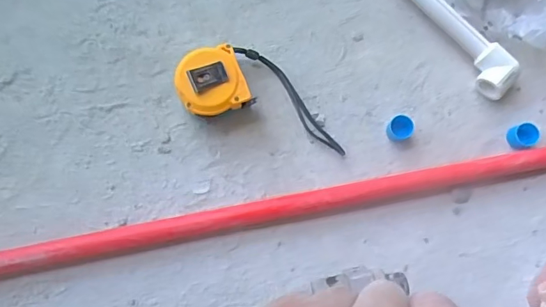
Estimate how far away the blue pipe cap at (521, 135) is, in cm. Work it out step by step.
Edge pixels: (505, 135), (540, 135)
Actual size: about 3.4 cm
Apparent size = 540 - 505 = 35 px
Focal length: about 470 px
Distance from the camera = focal length * actual size / apparent size = 470 * 3.4 / 35 = 45.7 cm
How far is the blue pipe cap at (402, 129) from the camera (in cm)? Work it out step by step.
Edge pixels: (386, 128), (414, 128)
Actual size: about 2.8 cm
Apparent size = 414 - 386 = 28 px
Distance from the camera = focal length * actual size / apparent size = 470 * 2.8 / 28 = 47.0 cm
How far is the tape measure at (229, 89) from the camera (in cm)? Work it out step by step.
Edge pixels: (180, 100), (338, 144)
Actual size: about 15.7 cm
Apparent size = sqrt((338 - 180)^2 + (144 - 100)^2) = 164 px
Distance from the camera = focal length * actual size / apparent size = 470 * 15.7 / 164 = 45.0 cm
